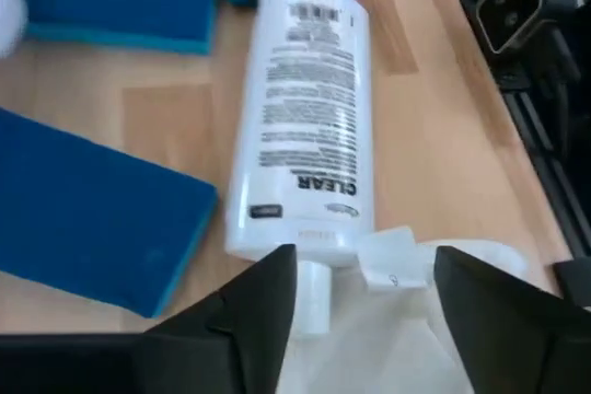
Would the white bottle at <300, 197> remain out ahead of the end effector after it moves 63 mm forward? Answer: nope
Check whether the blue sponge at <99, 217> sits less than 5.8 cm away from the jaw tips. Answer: nope
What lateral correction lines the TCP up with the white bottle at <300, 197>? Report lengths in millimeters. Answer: 27 mm left
